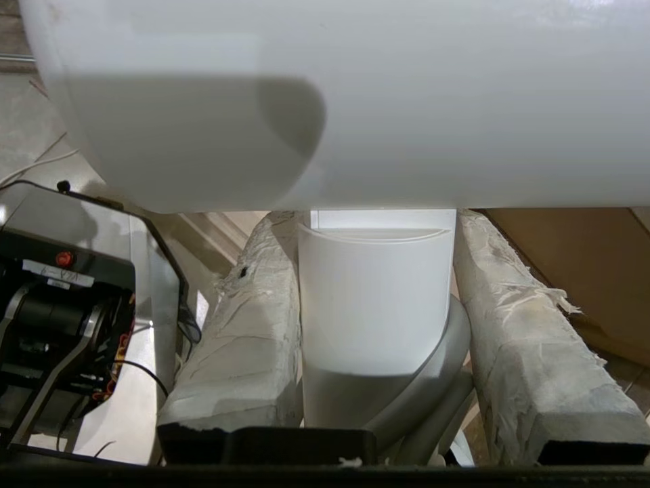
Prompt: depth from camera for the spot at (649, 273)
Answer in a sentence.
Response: The spot at (649, 273) has a depth from the camera of 473 millimetres.

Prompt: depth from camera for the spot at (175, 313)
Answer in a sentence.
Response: The spot at (175, 313) has a depth from the camera of 899 millimetres.

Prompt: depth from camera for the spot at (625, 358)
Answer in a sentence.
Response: The spot at (625, 358) has a depth from the camera of 750 millimetres.

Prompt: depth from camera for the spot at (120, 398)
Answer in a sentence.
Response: The spot at (120, 398) has a depth from the camera of 899 millimetres.

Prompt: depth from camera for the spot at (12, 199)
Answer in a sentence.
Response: The spot at (12, 199) has a depth from the camera of 816 millimetres.

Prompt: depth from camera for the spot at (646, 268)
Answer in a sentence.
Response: The spot at (646, 268) has a depth from the camera of 474 millimetres.

